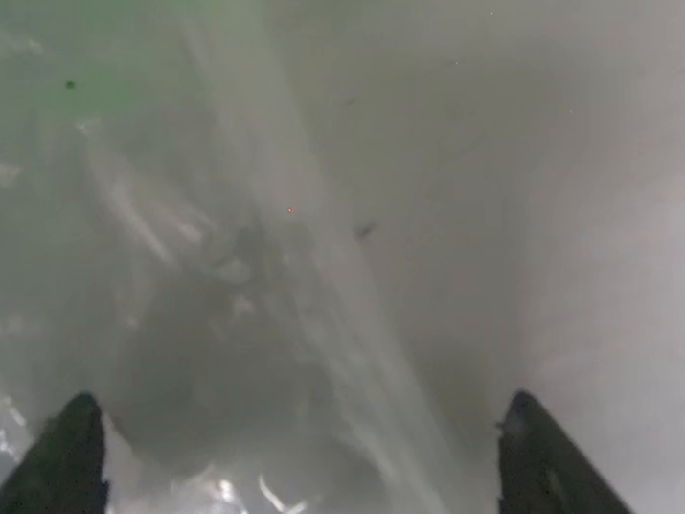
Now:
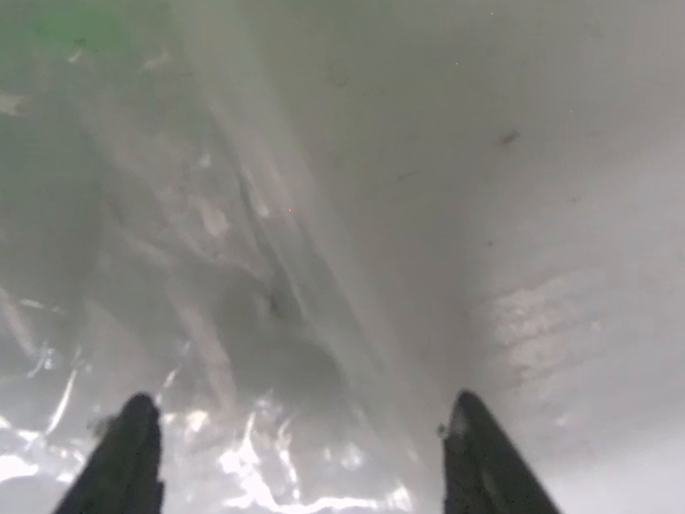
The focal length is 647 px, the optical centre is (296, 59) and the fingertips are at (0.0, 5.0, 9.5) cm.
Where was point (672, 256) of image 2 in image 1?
[551, 345]
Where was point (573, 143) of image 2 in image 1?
[478, 214]
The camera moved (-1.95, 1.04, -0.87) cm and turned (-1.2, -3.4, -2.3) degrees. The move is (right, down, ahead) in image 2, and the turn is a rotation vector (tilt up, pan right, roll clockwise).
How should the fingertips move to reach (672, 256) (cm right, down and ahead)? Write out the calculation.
Match in image 1: (551, 345)
Lens distortion: small
Without the rotation = (551, 345) rotated by (1.2, 3.4, 2.3) degrees = (582, 347)
Shift in y = 347 - 256 = 91 px
Pixels from centre = 347 - 59 = 288 px
Depth = (focal length · move down - pixels from centre · move ahead) / shift = (647 · 1.04 - 288 · (-0.87)) / 91 = (672.88 - (-250.56)) / 91 = 923.44 / 91 = 10.1 cm
Right of the camera ≈ 5.8 cm
Down from the camera ≈ 2.9 cm
Offset = (right, down, depth) - fingertips = (5.8, 2.9, 10.1) - (0.0, 5.0, 9.5) = (5.8, -2.1, 0.6) cm
Between the fingers? no
